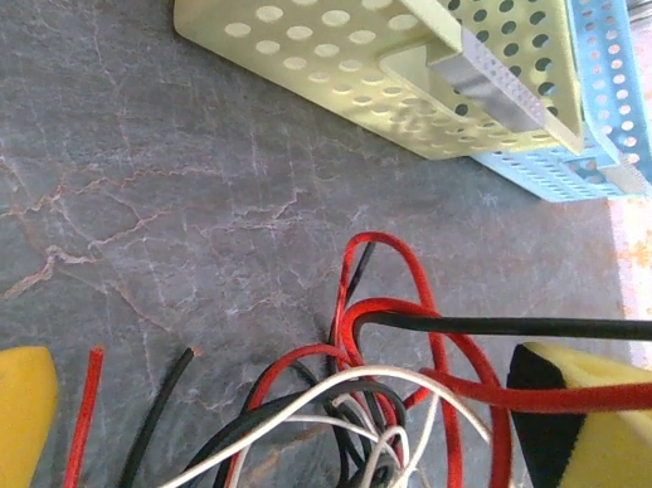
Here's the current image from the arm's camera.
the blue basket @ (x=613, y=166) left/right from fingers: 203 mm right
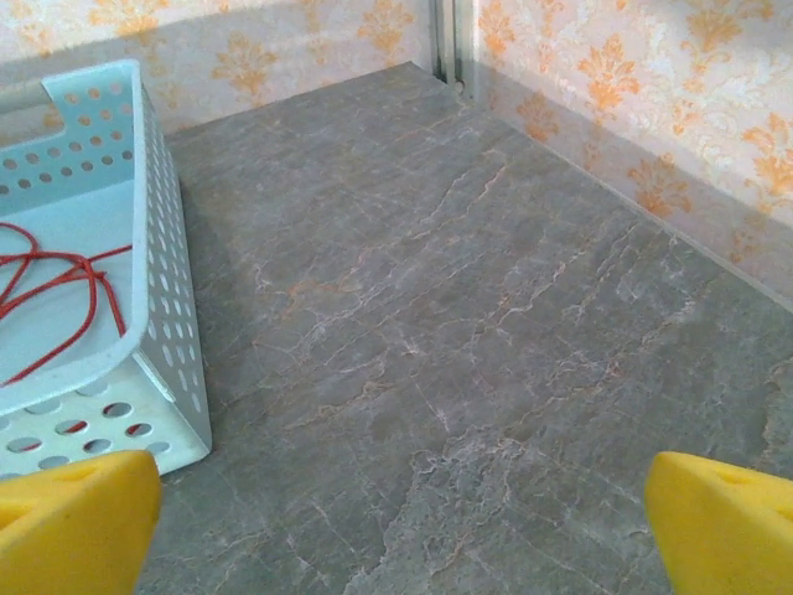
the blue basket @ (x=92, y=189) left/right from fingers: 239 mm left
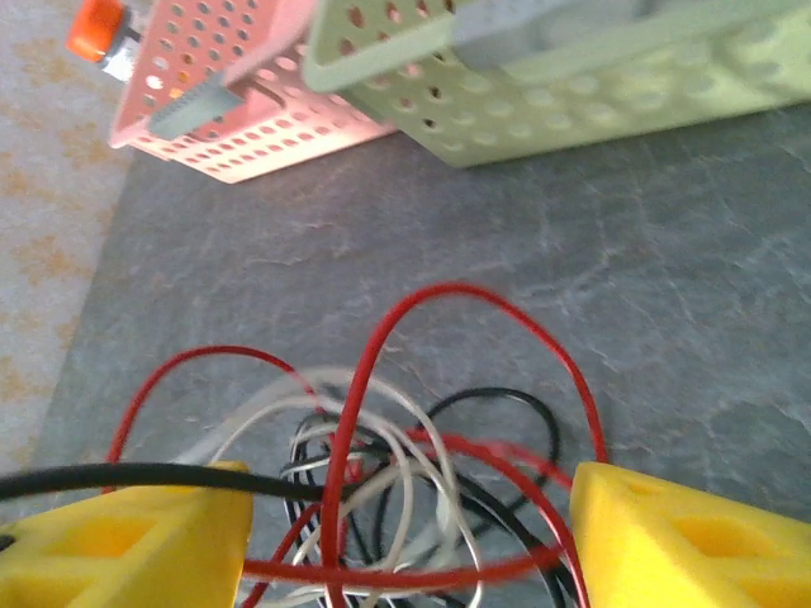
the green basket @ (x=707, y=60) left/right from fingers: 79 mm right
